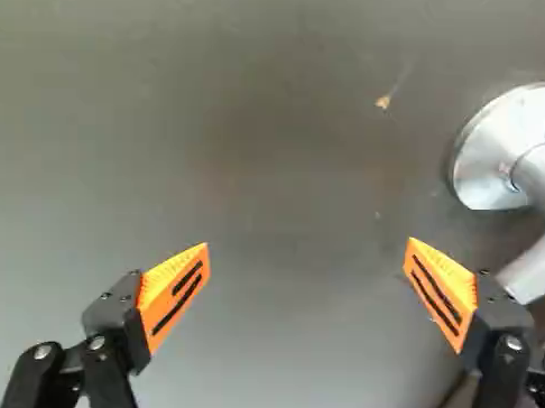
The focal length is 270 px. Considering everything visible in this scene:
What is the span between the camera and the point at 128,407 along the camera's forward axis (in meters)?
0.09

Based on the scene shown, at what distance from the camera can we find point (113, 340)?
4.54 inches

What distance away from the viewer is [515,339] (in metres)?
0.10

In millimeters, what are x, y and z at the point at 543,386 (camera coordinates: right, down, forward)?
(104, 71, 93)

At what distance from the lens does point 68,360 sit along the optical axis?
115mm

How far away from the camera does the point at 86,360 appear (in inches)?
4.20

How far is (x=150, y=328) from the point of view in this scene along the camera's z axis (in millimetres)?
134

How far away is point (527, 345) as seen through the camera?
9.8 cm

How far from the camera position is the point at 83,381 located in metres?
0.11

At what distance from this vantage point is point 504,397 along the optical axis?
0.08 meters
